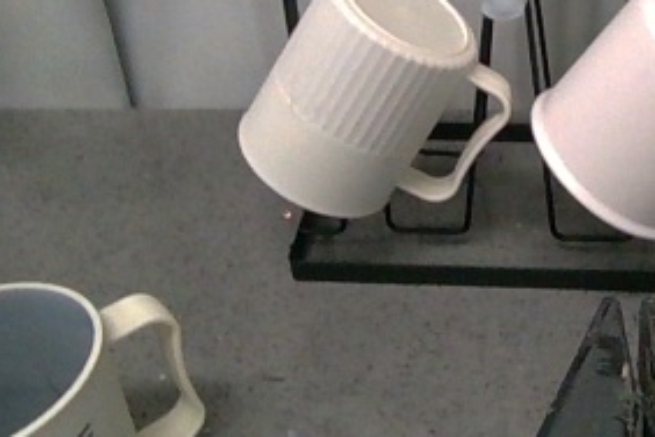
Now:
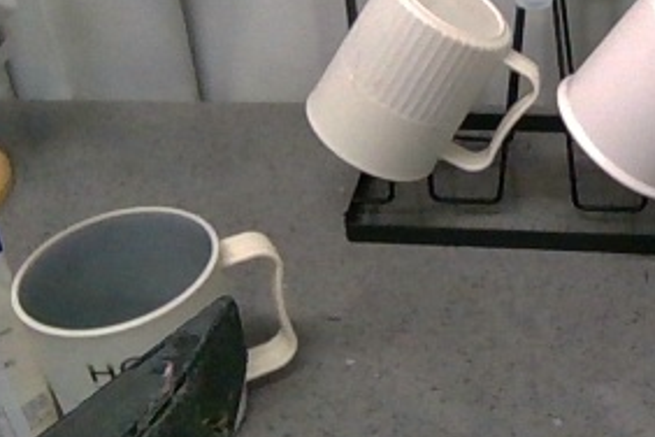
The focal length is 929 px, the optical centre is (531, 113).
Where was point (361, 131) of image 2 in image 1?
[301, 162]
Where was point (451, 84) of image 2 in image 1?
[407, 107]
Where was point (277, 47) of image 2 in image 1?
[216, 48]
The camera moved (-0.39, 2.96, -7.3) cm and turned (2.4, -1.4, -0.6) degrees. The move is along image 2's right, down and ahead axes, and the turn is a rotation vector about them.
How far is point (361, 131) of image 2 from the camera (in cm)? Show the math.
Match in image 1: (301, 162)
Lens distortion: small
Corrected for the turn = (301, 162) rotated by (-2.4, 1.4, 0.6) degrees = (324, 198)
Shift in y = 198 − 131 = 67 px
Pixels from centre = 198 − 113 = 85 px
Depth = (focal length × move down − pixels from centre × move ahead) ÷ shift = (929 × 2.96 − 85 × (-7.3)) ÷ 67 = (2749.84 − (-620.5)) ÷ 67 = 3370.34 ÷ 67 = 50.3 cm
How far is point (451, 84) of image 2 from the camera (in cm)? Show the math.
Match in image 1: (407, 107)
Lens distortion: small
Corrected for the turn = (407, 107) rotated by (-2.4, 1.4, 0.6) degrees = (430, 145)
Shift in y = 145 − 84 = 61 px
Pixels from centre = 145 − 113 = 32 px
Depth = (focal length × move down − pixels from centre × move ahead) ÷ shift = (929 × 2.96 − 32 × (-7.3)) ÷ 61 = (2749.84 − (-233.6)) ÷ 61 = 2983.44 ÷ 61 = 48.9 cm
